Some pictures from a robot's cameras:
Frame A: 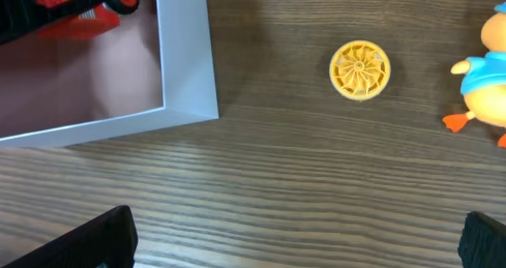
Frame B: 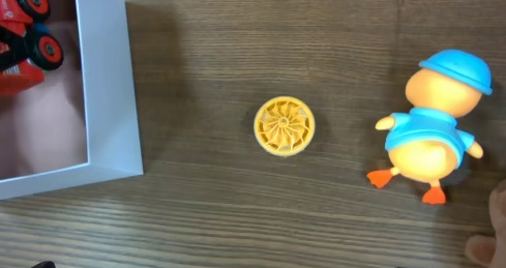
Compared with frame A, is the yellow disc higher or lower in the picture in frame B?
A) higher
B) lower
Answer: B) lower
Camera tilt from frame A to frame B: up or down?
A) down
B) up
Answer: B) up
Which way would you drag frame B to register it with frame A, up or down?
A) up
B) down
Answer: A) up
